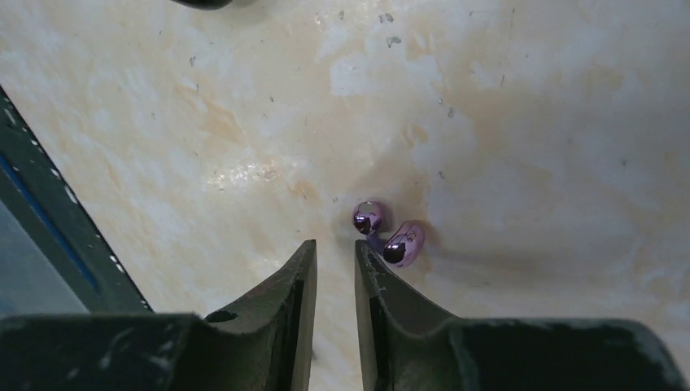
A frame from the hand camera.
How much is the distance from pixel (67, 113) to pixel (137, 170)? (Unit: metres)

0.057 m

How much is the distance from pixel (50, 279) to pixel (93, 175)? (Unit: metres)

0.227 m

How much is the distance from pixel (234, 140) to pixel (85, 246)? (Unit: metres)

0.227 m

